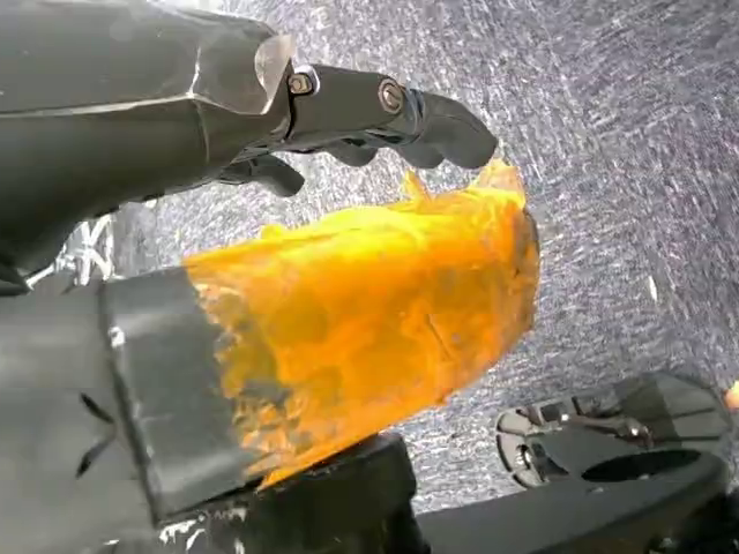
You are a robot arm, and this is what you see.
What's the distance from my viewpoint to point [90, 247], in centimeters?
Roughly 104.9 cm.
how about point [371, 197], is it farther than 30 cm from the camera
Yes.
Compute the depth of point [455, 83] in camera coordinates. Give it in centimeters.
Roughly 61.7 cm.
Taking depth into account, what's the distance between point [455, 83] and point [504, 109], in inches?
Roughly 3.0 in.
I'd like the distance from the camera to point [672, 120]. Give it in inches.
Roughly 18.8 in.
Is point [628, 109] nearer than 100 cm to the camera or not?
Yes.
